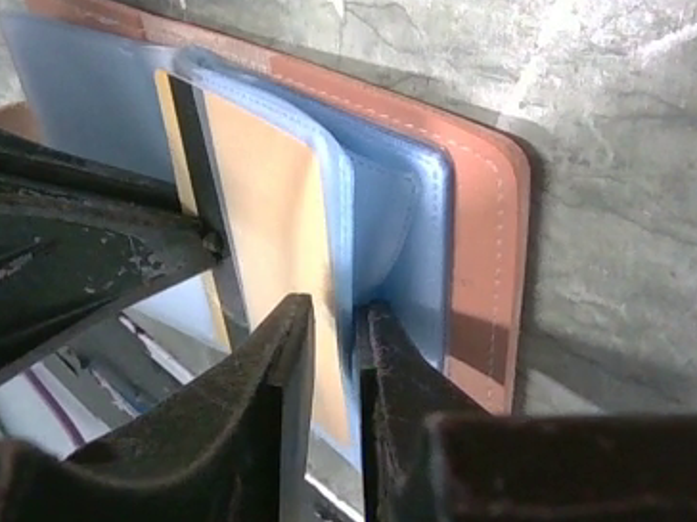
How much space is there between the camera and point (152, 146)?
0.592 feet

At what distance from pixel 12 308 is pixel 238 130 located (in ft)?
0.240

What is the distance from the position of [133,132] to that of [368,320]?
90 millimetres

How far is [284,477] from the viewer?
0.351ft

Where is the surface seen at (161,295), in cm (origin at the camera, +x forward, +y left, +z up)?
(22.9, 5.6, -1.0)

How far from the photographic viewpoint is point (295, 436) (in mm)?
124

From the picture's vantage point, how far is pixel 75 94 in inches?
7.94

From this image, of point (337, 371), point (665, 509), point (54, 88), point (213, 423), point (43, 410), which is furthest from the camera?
point (43, 410)

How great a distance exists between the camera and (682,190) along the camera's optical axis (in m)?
0.099

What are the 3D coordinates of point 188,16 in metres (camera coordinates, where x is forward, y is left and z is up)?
(0.162, 0.035, 0.054)

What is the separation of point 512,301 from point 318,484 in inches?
5.58

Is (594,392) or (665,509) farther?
(594,392)

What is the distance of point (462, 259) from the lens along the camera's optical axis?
0.432ft

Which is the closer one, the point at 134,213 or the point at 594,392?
the point at 594,392

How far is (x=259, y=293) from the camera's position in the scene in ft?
0.588

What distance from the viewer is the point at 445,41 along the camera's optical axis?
0.376 feet

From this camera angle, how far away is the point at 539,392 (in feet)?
0.466

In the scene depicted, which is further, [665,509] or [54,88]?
[54,88]

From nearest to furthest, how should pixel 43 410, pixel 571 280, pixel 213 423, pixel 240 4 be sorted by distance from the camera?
pixel 213 423 → pixel 571 280 → pixel 240 4 → pixel 43 410

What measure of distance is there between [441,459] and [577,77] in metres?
0.080

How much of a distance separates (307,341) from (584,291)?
0.051 meters

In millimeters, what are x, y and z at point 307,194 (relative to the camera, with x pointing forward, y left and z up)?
(144, 8, 13)
